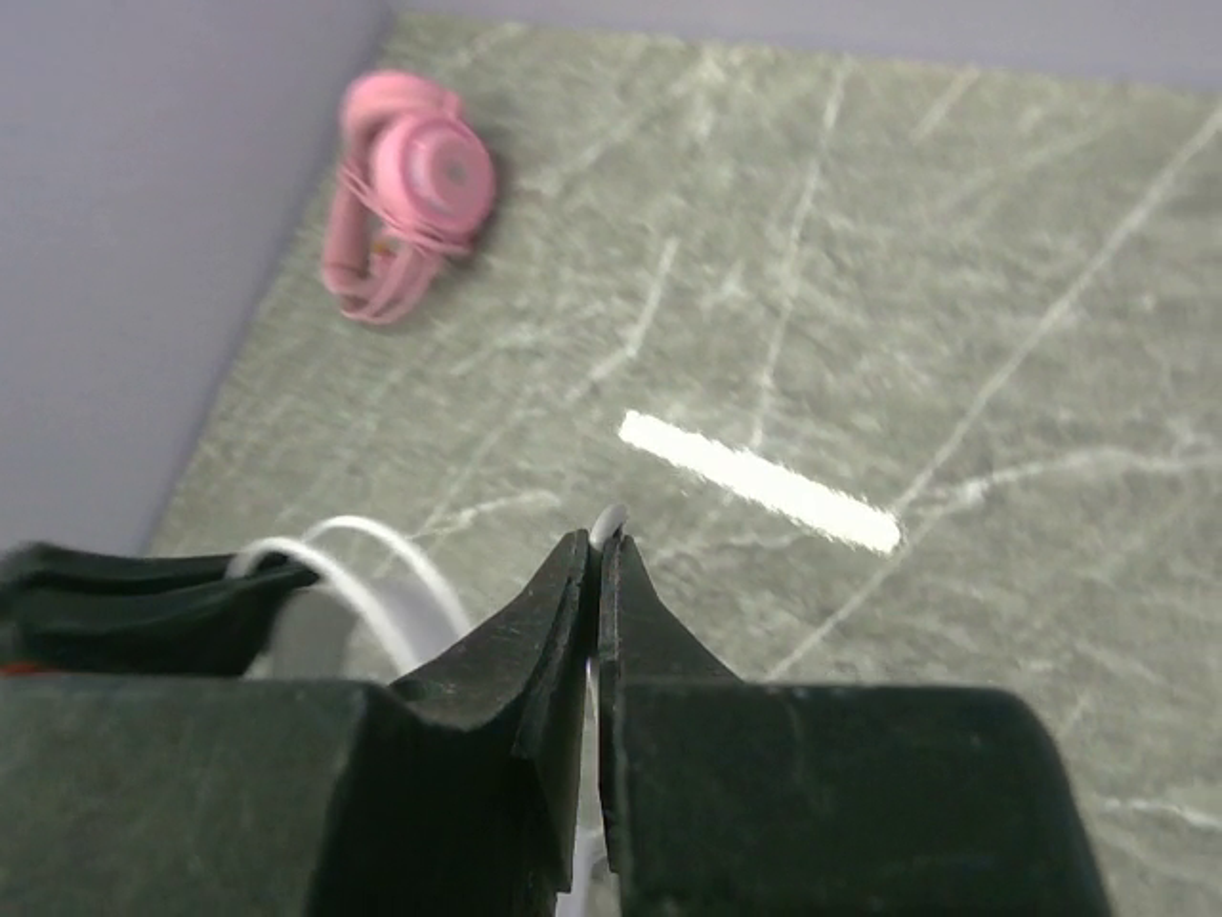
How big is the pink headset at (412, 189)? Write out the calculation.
Real size ≈ 20.7 cm
Endpoints: (396, 319), (427, 80)
Size in pixels = √((427 − 396)² + (319 − 80)²) = 241 px
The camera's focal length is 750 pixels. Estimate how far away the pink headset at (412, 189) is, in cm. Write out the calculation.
Depth = focal length × real size ÷ size in pixels = 750 × 20.7 ÷ 241 = 64.4 cm
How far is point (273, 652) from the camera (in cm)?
36.9
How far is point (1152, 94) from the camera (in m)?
0.451
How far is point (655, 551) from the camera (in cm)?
53.8
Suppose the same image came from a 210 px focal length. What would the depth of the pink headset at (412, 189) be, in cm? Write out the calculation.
Depth = focal length × real size ÷ size in pixels = 210 × 20.7 ÷ 241 = 18.0 cm
